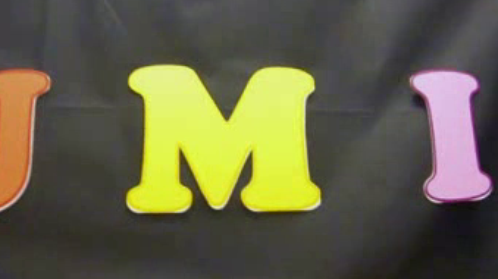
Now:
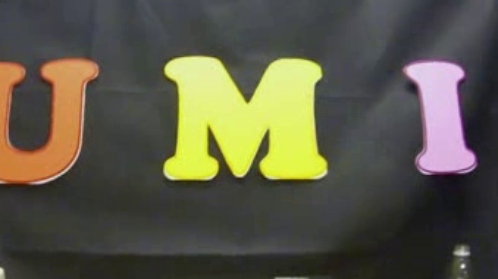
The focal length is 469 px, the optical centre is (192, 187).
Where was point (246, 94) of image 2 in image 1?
[224, 110]
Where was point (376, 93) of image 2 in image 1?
[377, 107]
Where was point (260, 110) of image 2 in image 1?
[242, 129]
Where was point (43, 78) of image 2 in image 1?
out of view
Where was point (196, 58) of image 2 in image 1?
[166, 66]
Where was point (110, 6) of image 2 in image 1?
[66, 7]
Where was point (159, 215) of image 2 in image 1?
[123, 253]
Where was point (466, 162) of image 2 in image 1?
[481, 187]
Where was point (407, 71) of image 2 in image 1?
[413, 81]
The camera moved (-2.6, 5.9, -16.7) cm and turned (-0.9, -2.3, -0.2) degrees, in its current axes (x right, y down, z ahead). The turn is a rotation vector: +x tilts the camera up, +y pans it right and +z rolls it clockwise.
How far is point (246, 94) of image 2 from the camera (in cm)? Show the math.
Match in image 1: (224, 110)
Lens distortion: too large to triangulate
Depth by eye ≈ 104.6 cm
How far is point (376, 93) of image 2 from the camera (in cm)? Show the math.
Match in image 1: (377, 107)
Lens distortion: too large to triangulate
Depth by eye ≈ 102.4 cm
